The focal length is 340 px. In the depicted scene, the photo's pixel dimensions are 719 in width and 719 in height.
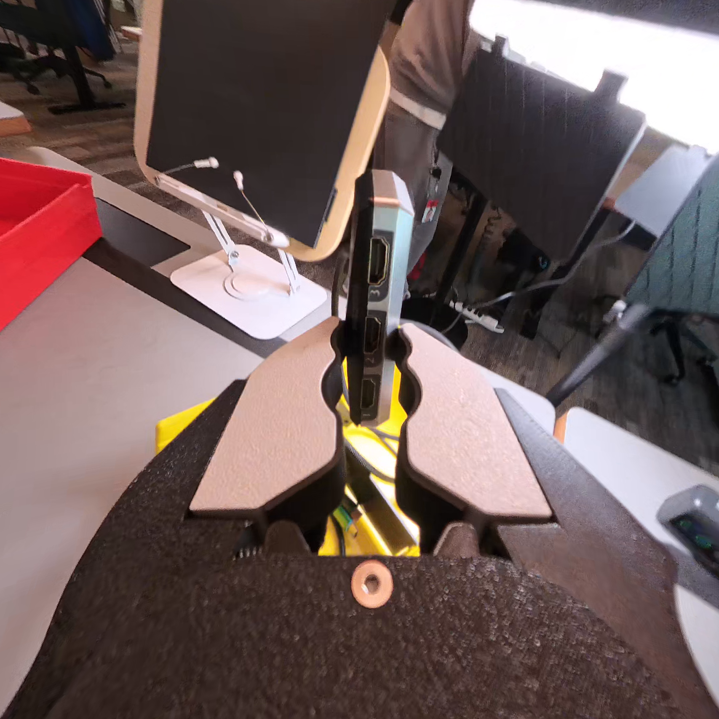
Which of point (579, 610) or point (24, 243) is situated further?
point (24, 243)

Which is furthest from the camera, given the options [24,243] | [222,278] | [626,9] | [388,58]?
[388,58]

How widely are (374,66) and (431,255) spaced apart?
1.92m

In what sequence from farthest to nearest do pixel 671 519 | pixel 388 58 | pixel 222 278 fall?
1. pixel 388 58
2. pixel 222 278
3. pixel 671 519

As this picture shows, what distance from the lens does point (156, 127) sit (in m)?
0.45

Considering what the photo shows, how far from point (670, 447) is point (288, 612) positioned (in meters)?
1.97

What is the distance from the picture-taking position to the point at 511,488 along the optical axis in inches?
2.65

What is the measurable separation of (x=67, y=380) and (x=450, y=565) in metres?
0.52

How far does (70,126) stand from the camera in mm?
2515

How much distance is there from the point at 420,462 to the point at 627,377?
2.11 meters

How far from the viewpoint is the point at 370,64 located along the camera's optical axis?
12.79 inches

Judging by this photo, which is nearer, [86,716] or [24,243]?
[86,716]

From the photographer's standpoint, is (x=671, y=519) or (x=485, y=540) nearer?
(x=485, y=540)

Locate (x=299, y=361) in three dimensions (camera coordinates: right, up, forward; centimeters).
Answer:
(-1.7, 0.0, 10.3)

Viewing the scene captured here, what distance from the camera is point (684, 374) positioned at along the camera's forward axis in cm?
162.2

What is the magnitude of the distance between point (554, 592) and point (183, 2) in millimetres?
604

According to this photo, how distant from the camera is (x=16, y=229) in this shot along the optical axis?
43.7 centimetres

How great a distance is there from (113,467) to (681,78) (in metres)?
0.51

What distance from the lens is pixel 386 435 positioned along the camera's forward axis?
1.418 ft

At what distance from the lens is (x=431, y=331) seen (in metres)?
0.68

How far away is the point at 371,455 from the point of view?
16.52 inches

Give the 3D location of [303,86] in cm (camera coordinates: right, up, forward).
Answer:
(-5.9, 29.4, 35.7)

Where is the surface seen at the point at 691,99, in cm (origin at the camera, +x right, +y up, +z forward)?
(14.0, 11.0, 13.2)
